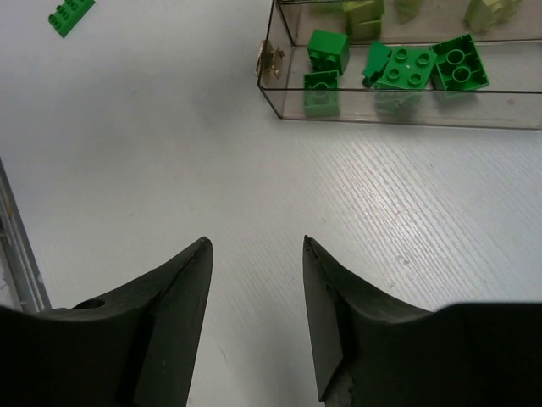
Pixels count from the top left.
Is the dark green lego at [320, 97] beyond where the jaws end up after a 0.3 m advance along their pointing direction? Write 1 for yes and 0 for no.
0

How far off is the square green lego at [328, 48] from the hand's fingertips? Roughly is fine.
0.21 m

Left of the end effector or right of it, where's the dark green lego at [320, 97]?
right

